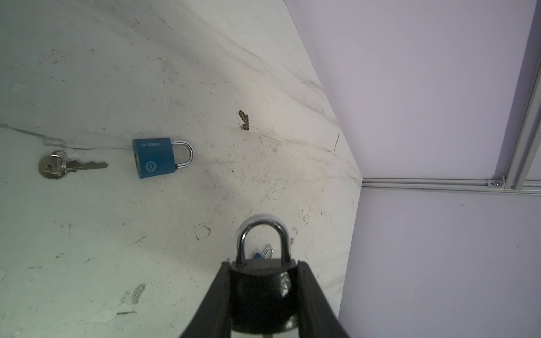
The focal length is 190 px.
If this scene were split into depth-ordered layers for compositing, would the layer for the small blue padlock at pixel (x=153, y=150) sit above the layer for the dark padlock at pixel (x=263, y=279)?
no

If the camera fired its flash, would the dark padlock at pixel (x=263, y=279) catch less of that light than the key at pixel (x=55, y=166)?
no

From the camera's view, can you rule out the small blue padlock at pixel (x=153, y=150) being to the left of the dark padlock at pixel (x=263, y=279)?
no

If a scanner bar swept this photo starting at its right side, which would it pass over later, the small blue padlock at pixel (x=153, y=150) or the key at pixel (x=55, y=166)?
the key

If the dark padlock at pixel (x=263, y=279) is pushed straight away from the key at pixel (x=55, y=166), which way does the dark padlock at pixel (x=263, y=279) slide in the image, right or left?
right

